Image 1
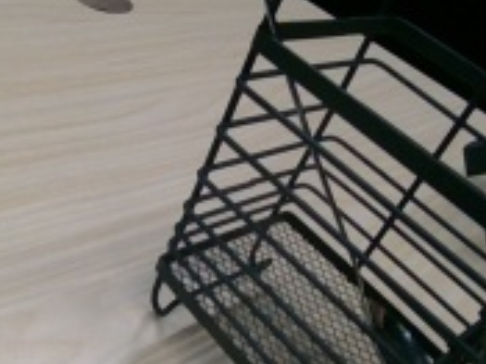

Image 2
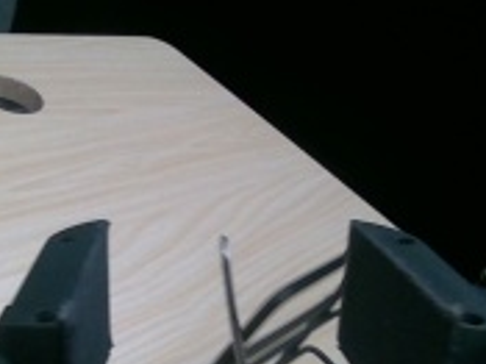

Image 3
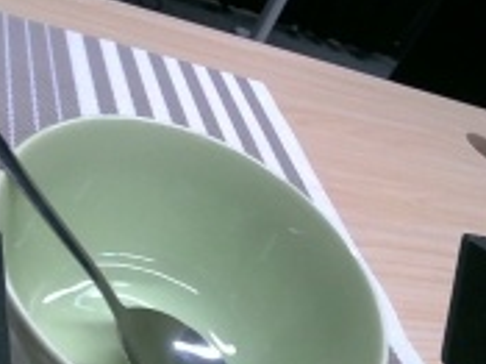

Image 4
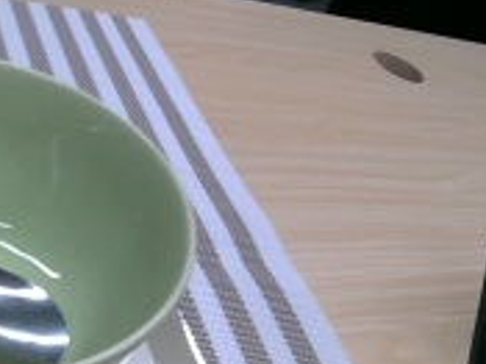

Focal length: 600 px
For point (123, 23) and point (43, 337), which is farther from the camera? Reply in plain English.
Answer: The more distant is point (123, 23).
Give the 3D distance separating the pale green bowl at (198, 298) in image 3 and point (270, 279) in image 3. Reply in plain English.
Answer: Roughly 1.2 in in a straight line.
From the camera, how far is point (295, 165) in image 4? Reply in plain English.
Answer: The camera is 13.9 in from point (295, 165) in image 4.
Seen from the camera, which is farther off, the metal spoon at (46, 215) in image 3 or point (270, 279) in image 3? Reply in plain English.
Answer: Point (270, 279) in image 3 is further away.
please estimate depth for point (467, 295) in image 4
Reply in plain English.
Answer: About 12.7 in from the camera.
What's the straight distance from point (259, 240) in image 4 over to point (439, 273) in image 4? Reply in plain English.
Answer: About 4.2 in apart.
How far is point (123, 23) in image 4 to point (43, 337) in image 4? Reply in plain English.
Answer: Roughly 10.9 in.
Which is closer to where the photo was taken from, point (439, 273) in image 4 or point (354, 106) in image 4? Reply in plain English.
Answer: Going with point (439, 273) in image 4.
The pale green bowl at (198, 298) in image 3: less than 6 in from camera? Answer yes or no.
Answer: No.
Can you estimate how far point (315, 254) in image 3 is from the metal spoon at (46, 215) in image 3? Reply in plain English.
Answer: approx 3.8 in
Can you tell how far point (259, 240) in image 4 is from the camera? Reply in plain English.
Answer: The camera is 11.3 in from point (259, 240) in image 4.
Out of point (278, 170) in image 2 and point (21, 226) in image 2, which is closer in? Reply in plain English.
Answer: Point (21, 226) in image 2, it seems.
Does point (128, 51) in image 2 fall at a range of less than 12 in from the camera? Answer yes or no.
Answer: No.
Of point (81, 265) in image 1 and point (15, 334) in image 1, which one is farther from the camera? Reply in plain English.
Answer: Point (81, 265) in image 1 sits farther back.
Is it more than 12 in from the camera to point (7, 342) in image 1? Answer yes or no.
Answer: No.
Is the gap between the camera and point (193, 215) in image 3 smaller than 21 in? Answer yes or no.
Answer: Yes.
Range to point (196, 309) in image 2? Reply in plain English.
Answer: About 13.0 in.
